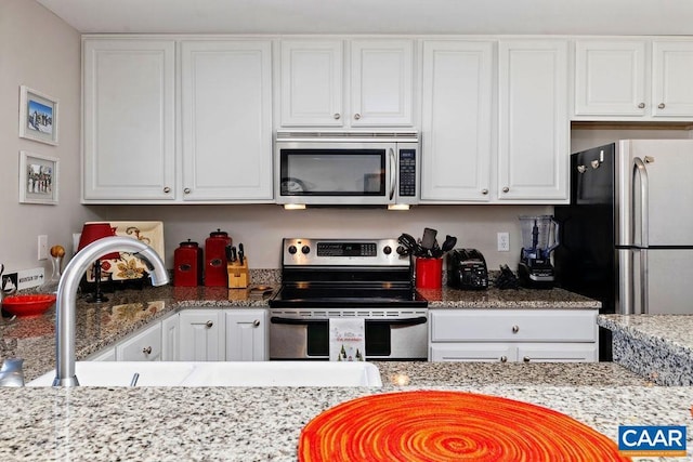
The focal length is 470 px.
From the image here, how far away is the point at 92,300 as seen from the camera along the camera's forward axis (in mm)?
2287

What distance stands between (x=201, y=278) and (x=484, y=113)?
1985 millimetres

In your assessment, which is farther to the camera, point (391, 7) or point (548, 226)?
point (548, 226)

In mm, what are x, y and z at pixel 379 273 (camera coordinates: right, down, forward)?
(208, 267, 2990)

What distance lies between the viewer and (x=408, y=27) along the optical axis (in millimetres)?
2625

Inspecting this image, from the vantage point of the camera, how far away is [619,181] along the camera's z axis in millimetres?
2363

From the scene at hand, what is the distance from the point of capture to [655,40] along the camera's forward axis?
2.73 m

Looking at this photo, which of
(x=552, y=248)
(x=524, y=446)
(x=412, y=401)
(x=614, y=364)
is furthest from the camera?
(x=552, y=248)

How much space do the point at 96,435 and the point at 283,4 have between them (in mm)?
2262

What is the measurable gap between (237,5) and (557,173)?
197 centimetres

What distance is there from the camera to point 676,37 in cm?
273

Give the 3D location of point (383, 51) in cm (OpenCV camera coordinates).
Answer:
(22, -103, 273)

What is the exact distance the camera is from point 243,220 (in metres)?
3.08

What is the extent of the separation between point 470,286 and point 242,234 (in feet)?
4.81

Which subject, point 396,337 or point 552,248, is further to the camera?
point 552,248

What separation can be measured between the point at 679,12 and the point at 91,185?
3.30 m

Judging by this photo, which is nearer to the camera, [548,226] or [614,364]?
[614,364]

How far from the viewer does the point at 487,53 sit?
2.74 metres

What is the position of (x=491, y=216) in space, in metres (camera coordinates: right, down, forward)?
(0.94, -0.09, 3.08)

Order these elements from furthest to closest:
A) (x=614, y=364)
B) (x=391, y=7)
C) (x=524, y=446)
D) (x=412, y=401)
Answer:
1. (x=391, y=7)
2. (x=614, y=364)
3. (x=412, y=401)
4. (x=524, y=446)

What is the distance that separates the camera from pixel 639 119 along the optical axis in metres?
2.76

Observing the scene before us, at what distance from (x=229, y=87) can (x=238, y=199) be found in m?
0.65

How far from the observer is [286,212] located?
3082mm
